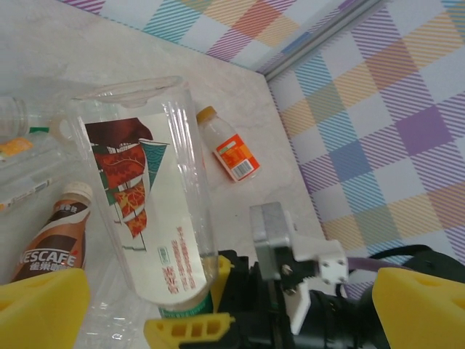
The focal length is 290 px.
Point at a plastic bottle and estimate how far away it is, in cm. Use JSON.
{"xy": [221, 139], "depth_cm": 53.1}
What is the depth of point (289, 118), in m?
0.86
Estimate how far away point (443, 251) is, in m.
0.63
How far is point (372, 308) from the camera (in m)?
0.19
